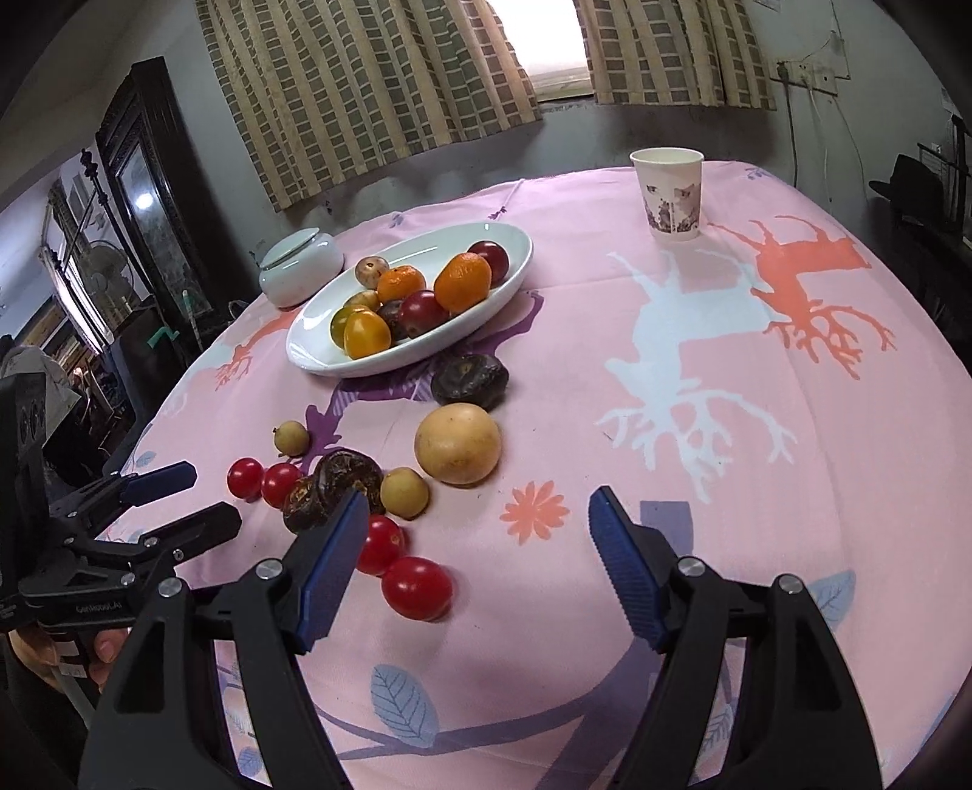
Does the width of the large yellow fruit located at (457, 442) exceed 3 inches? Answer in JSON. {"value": false}
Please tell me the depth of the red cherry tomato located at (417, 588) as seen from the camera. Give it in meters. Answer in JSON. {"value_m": 0.139}
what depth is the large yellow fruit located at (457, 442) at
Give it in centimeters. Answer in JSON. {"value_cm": 18.3}
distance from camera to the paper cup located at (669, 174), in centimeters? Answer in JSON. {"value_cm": 25.1}
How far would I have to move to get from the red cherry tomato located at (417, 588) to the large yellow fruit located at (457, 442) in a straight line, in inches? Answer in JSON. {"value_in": 2.9}
